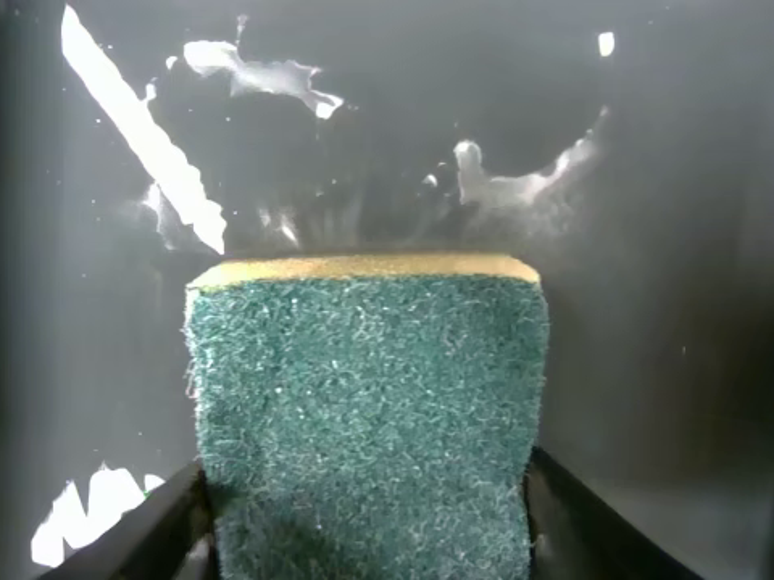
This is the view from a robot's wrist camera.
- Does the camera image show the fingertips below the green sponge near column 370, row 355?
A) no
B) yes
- B
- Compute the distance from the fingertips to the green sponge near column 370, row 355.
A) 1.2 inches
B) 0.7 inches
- A
